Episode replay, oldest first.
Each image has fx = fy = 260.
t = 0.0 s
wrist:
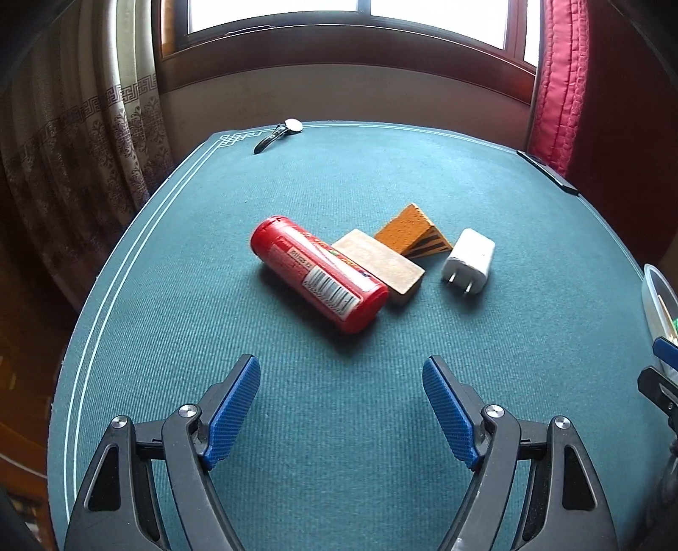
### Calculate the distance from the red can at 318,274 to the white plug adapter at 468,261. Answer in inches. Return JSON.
{"value_in": 3.7}

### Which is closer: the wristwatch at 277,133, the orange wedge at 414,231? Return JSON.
{"value": "orange wedge"}

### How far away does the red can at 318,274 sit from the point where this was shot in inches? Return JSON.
{"value_in": 5.4}

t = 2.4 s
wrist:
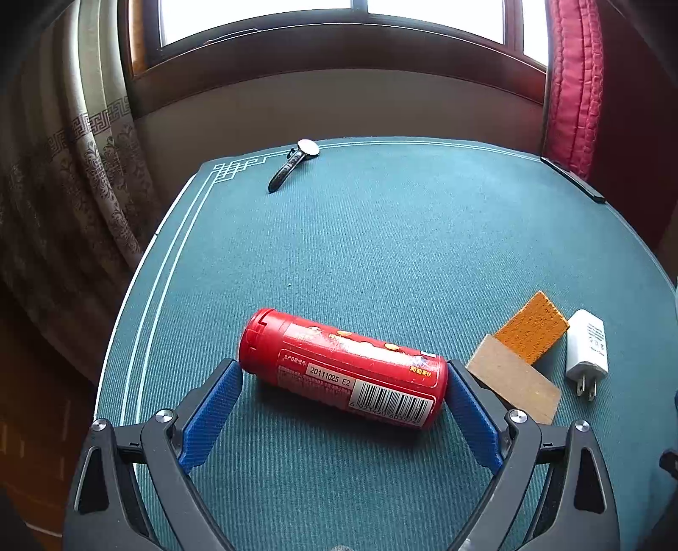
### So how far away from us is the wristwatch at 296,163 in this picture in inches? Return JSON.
{"value_in": 10.6}

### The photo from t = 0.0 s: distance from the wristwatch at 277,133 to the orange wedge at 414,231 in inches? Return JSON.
{"value_in": 11.1}

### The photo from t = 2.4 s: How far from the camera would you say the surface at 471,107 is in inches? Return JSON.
{"value_in": 18.0}

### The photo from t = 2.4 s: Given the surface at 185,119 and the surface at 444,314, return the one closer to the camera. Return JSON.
{"value": "surface at 444,314"}

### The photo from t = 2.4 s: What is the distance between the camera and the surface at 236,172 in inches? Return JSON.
{"value_in": 11.8}

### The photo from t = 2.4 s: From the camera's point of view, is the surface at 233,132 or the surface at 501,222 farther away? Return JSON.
{"value": "surface at 233,132"}

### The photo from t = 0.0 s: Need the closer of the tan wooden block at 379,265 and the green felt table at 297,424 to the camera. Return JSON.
{"value": "green felt table"}

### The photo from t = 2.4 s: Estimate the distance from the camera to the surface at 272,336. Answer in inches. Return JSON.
{"value_in": 4.1}

